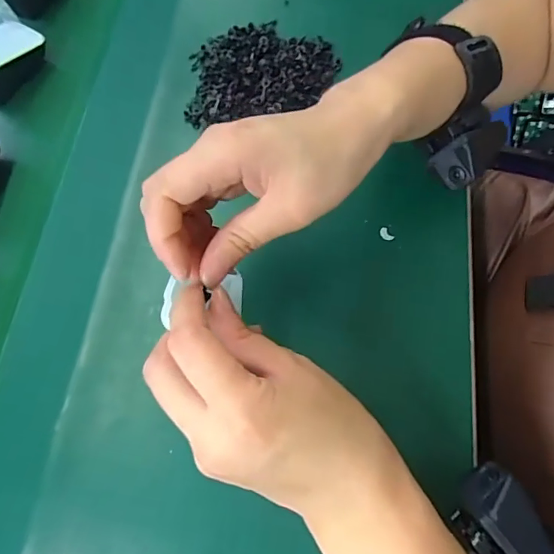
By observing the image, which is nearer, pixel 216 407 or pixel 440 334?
pixel 216 407

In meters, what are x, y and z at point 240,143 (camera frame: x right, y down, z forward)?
(-0.016, -0.058, 0.199)

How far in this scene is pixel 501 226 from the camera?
476 millimetres

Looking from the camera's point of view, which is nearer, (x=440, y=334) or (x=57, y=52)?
(x=440, y=334)

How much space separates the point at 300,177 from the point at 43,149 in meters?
0.263

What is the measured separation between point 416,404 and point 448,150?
158 mm

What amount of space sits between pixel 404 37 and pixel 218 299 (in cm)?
19.3

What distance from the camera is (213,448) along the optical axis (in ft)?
0.637

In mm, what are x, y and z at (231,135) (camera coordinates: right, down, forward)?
(-20, -62, 199)

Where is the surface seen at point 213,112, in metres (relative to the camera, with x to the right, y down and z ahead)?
(-0.049, -0.126, 0.347)

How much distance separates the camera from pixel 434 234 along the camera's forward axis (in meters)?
0.321

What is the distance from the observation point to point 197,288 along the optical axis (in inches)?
8.87

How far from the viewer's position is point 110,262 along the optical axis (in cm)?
31.5

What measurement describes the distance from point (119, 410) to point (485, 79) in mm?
306

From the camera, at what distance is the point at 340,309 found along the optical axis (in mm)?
330

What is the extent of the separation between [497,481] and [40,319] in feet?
1.014

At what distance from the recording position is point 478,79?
268mm

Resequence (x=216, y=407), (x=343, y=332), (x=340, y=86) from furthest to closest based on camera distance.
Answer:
1. (x=343, y=332)
2. (x=340, y=86)
3. (x=216, y=407)

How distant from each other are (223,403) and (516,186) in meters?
0.411

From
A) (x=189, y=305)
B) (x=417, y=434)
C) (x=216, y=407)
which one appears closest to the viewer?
(x=216, y=407)

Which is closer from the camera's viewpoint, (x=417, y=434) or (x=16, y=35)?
(x=417, y=434)

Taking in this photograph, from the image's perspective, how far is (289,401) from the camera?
19.7cm

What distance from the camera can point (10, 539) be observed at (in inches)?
11.85
